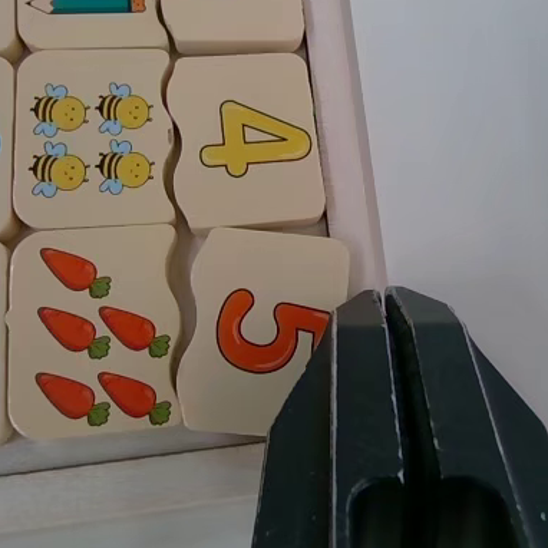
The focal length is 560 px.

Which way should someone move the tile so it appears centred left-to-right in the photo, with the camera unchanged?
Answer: right
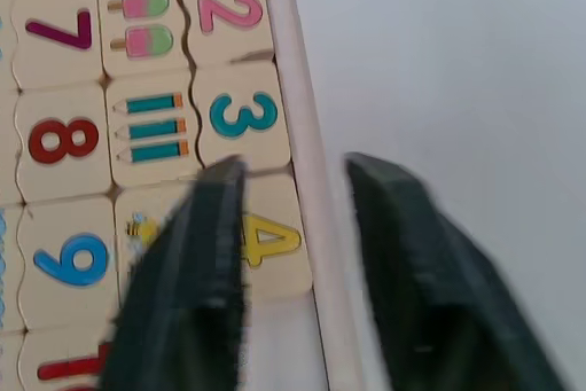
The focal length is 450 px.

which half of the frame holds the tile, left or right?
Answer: left
